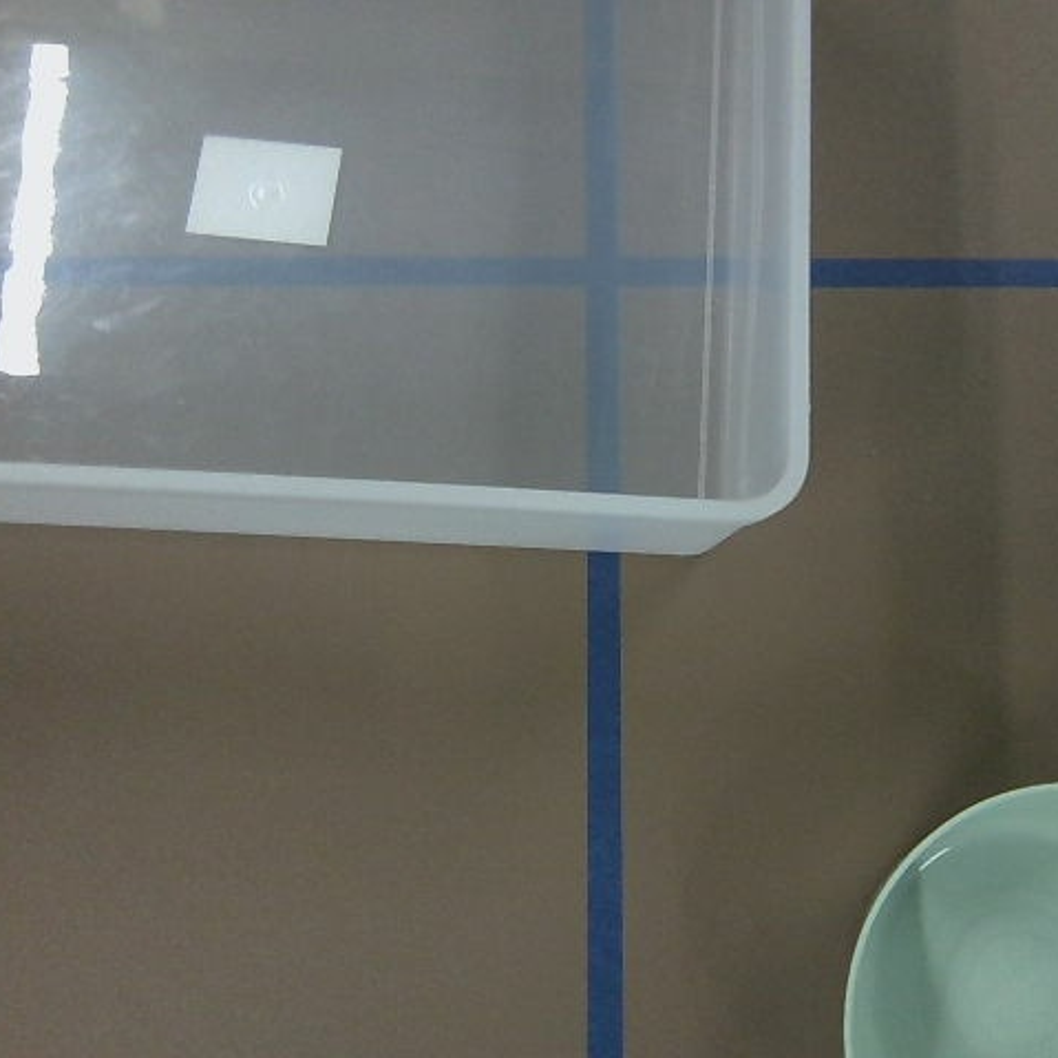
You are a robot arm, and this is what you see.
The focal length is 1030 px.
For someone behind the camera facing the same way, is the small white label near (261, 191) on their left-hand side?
yes
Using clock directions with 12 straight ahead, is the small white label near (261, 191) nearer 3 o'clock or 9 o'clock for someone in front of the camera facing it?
3 o'clock
